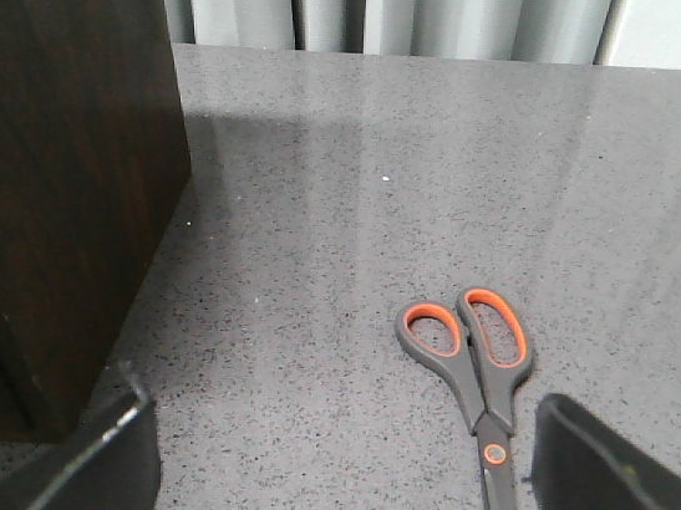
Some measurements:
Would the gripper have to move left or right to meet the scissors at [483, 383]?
right

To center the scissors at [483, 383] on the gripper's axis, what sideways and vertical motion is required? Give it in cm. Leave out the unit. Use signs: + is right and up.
7.3, -10.7

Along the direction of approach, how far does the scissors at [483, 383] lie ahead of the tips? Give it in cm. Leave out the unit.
19.3

